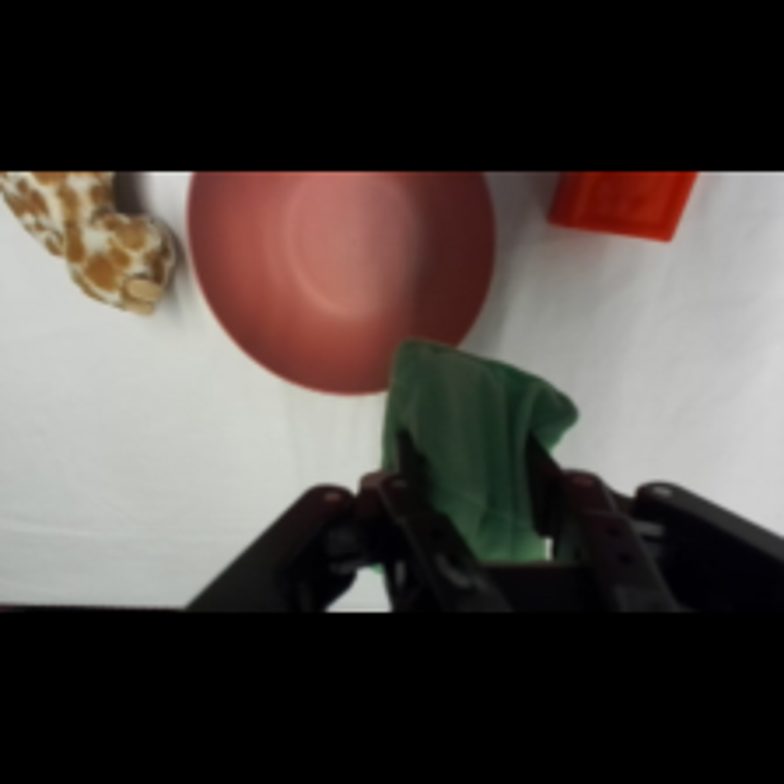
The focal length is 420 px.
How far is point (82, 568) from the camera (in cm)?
46.3
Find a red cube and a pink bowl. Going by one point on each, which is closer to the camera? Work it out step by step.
Red cube: at (649, 204), depth: about 22.0 cm
Pink bowl: at (320, 274), depth: about 30.0 cm
Depths: 22.0 < 30.0
Answer: red cube
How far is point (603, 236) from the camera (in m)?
0.271
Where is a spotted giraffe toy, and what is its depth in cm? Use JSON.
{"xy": [127, 264], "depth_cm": 26.1}
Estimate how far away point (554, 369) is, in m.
0.310
